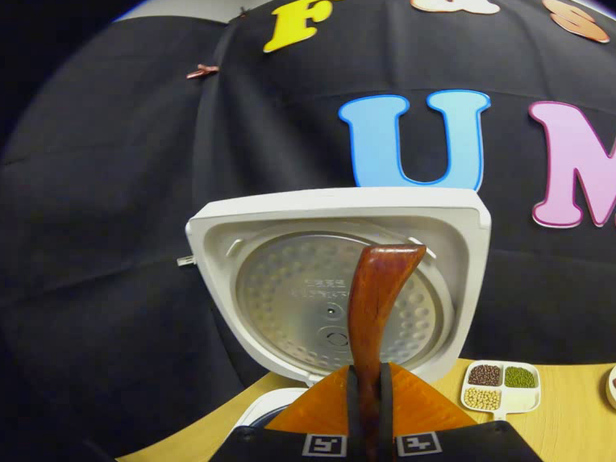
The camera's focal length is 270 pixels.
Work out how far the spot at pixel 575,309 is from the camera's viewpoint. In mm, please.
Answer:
298mm
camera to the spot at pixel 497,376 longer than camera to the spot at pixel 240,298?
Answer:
yes
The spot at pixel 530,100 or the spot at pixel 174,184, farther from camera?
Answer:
the spot at pixel 174,184
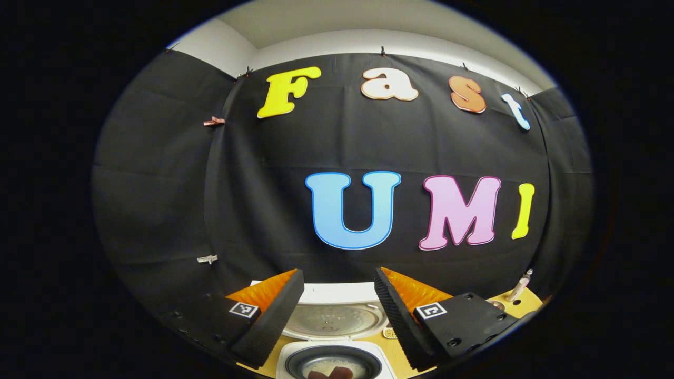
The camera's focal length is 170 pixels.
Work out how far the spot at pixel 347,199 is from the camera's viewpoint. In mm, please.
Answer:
549mm
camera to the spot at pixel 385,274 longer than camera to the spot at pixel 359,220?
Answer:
no
